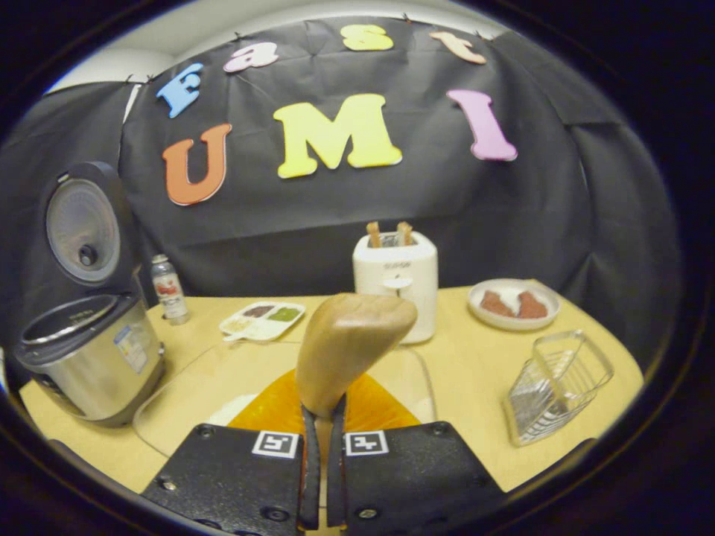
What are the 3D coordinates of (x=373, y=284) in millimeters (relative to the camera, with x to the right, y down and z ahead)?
(24, 27, 347)

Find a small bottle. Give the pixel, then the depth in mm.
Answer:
(167,286), 426 mm

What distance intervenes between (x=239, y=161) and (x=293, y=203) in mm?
250

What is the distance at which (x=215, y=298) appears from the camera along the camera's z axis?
2.204 feet

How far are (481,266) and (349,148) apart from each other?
560mm

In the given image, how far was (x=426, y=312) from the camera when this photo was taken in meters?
0.356

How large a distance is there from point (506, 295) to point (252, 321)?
59.4 cm

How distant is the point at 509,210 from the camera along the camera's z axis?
617 millimetres

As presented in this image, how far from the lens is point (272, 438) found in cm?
5.9

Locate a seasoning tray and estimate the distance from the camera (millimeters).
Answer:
(261,321), 478 millimeters

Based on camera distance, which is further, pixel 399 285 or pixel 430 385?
pixel 399 285

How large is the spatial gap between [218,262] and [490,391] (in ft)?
2.624

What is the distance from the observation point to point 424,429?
0.068 meters

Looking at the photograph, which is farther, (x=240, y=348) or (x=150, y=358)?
(x=240, y=348)

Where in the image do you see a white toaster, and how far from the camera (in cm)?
(395, 272), 33.7 cm

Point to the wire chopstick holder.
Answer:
(555,383)

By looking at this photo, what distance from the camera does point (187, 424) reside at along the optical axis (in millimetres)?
175

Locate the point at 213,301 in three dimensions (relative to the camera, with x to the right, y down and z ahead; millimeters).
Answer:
(-440, 117, 639)

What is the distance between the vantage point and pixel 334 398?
91mm

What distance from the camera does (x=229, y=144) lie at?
60.4 centimetres

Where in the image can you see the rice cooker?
(91, 359)

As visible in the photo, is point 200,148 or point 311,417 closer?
point 311,417
